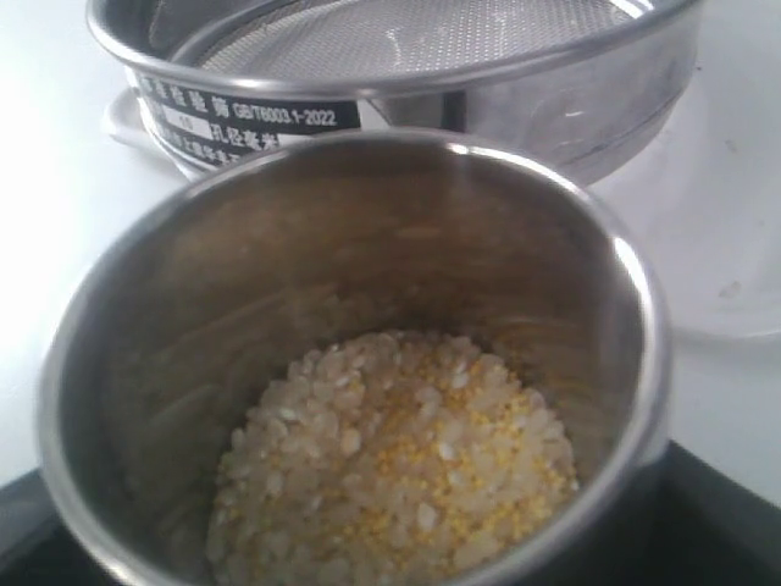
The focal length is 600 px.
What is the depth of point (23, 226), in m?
0.23
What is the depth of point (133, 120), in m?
0.26
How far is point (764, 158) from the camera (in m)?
0.19
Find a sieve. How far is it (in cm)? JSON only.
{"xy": [574, 82], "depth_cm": 15.4}
